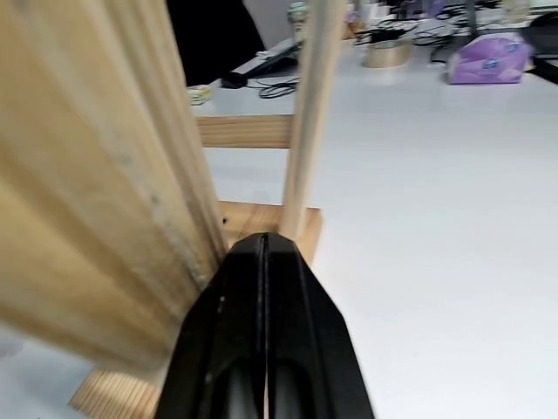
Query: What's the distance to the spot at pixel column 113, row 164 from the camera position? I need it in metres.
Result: The depth is 0.062 metres.
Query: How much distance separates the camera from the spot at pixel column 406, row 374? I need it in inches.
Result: The camera is 7.3 inches from the spot at pixel column 406, row 374.
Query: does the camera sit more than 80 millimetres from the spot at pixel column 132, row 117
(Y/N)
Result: N
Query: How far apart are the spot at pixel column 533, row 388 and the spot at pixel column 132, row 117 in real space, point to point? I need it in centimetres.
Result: Just about 26.4 centimetres.
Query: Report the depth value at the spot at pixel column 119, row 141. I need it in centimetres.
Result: 6.1 centimetres from the camera.
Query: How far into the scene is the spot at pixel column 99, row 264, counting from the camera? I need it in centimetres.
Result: I'd say 6.9 centimetres.
